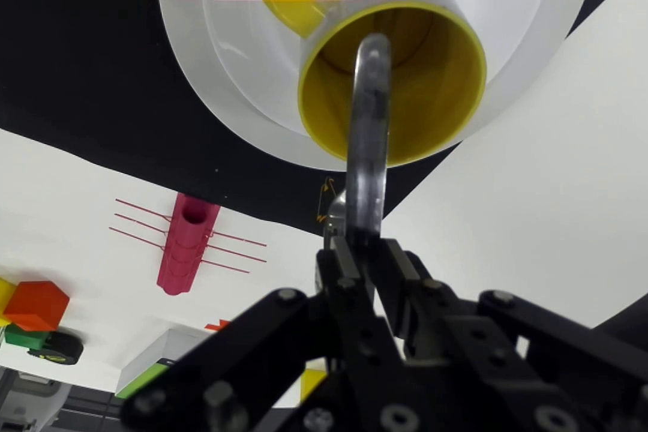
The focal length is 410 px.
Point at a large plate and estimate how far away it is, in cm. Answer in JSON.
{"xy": [189, 42], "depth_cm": 26.3}
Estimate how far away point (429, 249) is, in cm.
45.3
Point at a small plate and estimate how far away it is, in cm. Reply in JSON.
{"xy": [249, 66], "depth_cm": 27.2}
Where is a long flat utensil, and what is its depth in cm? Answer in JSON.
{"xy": [369, 132], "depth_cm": 15.8}
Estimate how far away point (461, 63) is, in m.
0.198
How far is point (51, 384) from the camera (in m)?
1.901
